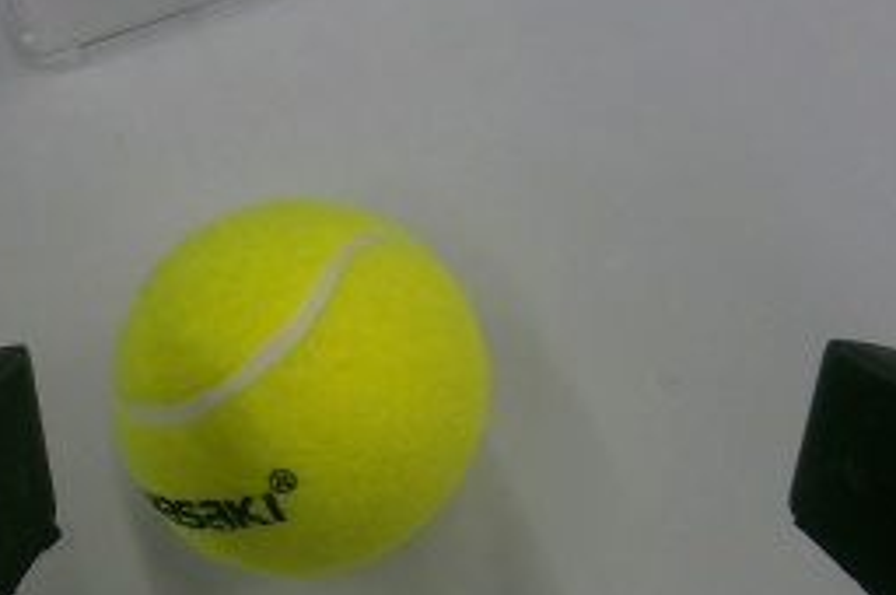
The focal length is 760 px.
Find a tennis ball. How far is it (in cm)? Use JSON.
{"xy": [302, 386], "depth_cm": 10.9}
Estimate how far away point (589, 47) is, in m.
0.210
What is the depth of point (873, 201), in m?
0.193
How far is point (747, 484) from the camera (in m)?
0.168
